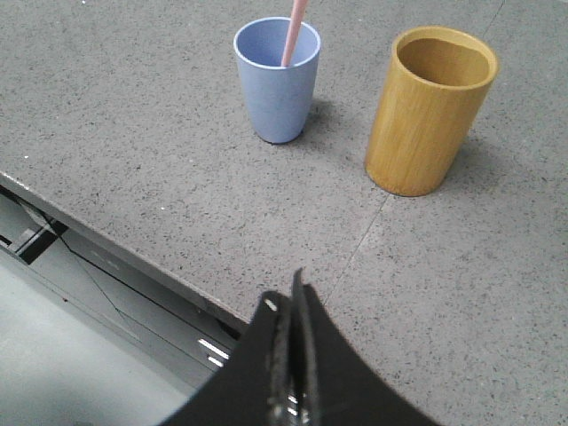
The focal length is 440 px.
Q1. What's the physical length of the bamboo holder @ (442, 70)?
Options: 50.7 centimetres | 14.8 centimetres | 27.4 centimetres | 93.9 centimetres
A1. 14.8 centimetres

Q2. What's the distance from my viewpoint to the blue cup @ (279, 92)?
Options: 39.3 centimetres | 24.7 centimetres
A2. 39.3 centimetres

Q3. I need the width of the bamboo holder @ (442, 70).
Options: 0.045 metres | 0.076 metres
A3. 0.076 metres

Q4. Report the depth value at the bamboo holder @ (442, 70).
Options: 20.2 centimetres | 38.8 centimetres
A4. 38.8 centimetres

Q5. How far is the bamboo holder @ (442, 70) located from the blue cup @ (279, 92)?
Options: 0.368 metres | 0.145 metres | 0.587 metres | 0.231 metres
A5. 0.145 metres

